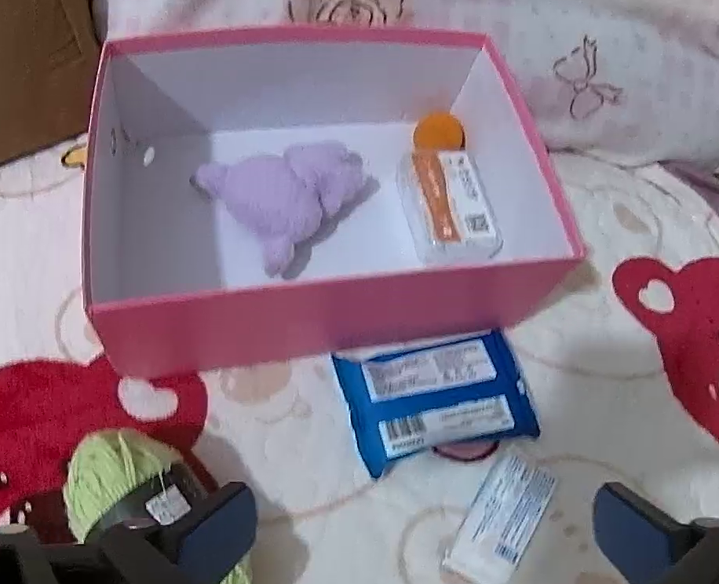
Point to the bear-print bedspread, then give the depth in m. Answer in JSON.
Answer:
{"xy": [609, 435], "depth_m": 0.392}

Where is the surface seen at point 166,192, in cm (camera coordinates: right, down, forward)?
(-14.7, -7.7, 42.9)

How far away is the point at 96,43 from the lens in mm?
409

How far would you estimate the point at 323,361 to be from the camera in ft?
1.29

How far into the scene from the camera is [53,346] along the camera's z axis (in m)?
0.36

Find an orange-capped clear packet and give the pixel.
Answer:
(452,199)

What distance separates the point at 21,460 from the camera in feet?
1.05

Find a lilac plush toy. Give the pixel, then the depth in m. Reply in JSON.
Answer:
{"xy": [286, 195], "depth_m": 0.401}

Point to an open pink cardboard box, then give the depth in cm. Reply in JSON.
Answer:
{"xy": [326, 320], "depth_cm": 33.8}

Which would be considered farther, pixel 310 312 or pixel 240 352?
pixel 240 352

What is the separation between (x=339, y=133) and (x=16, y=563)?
445mm

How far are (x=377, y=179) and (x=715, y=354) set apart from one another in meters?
0.33

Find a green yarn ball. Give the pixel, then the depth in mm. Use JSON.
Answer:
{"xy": [114, 488], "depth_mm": 266}

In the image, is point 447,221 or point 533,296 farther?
point 447,221

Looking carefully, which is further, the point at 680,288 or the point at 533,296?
the point at 680,288

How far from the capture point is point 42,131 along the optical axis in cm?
41.1

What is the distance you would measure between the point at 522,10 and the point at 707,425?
37.4 centimetres

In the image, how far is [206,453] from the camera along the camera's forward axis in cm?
35.0

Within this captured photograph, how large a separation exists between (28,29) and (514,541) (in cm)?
48.6

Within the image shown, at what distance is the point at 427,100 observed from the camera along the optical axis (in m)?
0.48

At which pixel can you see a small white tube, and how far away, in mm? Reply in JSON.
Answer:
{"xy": [503, 524], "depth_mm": 335}

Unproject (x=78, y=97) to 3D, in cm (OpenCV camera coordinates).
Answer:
(-22.4, -15.8, 41.2)

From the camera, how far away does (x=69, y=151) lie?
16.94 inches
